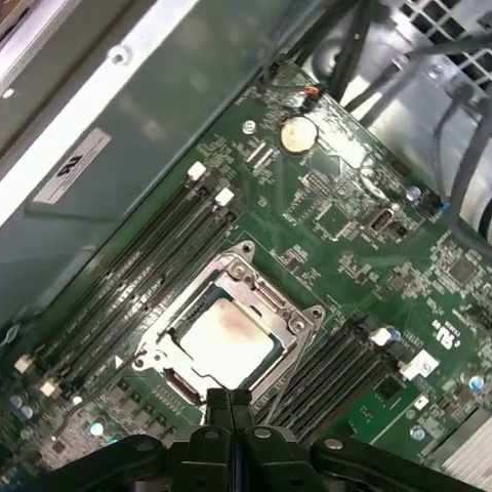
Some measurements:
Q: Can you see the small square silver-grey cpu? Yes or no?
A: yes
Q: Point to the green circuit board, then give the depth in mm.
A: (360, 247), 234 mm
Q: Point to a round silver battery, then give the depth in mm.
A: (297, 134), 227 mm
